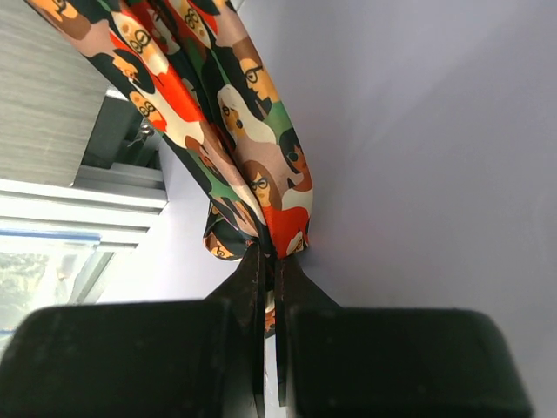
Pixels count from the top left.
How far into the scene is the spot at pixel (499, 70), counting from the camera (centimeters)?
8.1
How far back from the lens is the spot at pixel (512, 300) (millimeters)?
73
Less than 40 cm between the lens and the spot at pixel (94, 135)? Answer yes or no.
yes
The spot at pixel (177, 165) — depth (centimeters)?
23.6
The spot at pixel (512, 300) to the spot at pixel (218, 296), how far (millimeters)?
67
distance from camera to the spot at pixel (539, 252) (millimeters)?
71
